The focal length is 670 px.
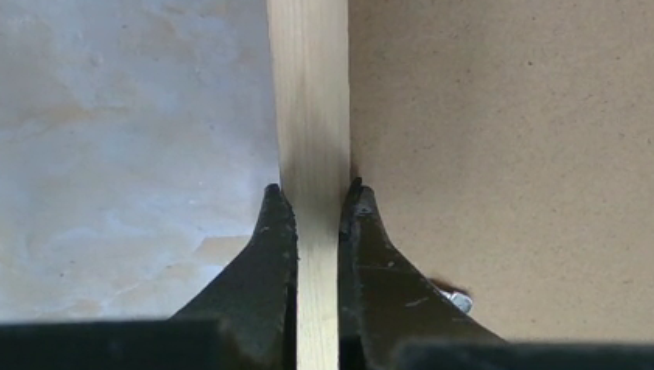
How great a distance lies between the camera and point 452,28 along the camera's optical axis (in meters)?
0.143

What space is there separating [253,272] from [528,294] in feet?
0.361

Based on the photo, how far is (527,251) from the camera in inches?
7.02

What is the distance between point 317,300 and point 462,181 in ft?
0.150

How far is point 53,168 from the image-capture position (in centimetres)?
15.7

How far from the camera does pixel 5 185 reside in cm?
15.9

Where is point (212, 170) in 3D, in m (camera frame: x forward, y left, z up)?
(0.160, 0.027, 0.004)

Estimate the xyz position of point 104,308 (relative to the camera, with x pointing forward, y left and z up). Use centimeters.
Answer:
(18.3, 6.0, -3.3)

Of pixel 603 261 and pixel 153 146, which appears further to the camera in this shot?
pixel 603 261

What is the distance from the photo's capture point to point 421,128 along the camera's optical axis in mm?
156

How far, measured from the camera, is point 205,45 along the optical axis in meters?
0.141

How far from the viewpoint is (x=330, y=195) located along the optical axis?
142 mm

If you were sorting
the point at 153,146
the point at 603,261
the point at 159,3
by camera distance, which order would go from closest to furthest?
the point at 159,3, the point at 153,146, the point at 603,261

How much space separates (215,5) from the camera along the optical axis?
0.136 meters

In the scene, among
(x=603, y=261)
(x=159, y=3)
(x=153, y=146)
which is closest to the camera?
(x=159, y=3)

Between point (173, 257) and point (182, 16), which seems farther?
point (173, 257)

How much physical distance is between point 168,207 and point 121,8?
0.052m

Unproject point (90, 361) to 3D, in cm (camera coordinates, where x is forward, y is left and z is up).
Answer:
(4.0, 1.4, -1.0)

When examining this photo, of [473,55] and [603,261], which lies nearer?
[473,55]

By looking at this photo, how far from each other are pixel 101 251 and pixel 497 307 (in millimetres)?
117

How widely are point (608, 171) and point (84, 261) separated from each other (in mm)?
134

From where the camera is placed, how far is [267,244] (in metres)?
0.112

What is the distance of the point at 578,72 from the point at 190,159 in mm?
91
